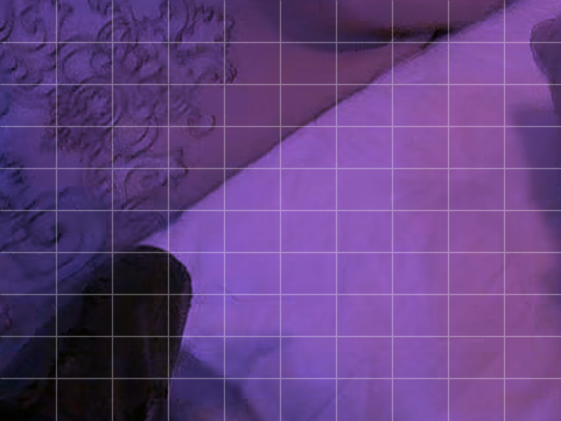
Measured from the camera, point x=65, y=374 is 6.7 centimetres away.
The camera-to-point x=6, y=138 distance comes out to 33.5 centimetres.
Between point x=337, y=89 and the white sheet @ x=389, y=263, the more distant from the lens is point x=337, y=89.
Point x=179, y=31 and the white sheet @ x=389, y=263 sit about 19.6 centimetres from each other.
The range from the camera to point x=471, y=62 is 50.5 centimetres.
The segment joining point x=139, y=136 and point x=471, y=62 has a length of 29.4 centimetres.
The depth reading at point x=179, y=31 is 38.8 centimetres.
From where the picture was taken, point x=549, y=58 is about 35.5 centimetres away.
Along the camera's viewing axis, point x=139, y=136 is 37.0 centimetres out.
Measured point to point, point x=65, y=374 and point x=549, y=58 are 36.1 centimetres apart.
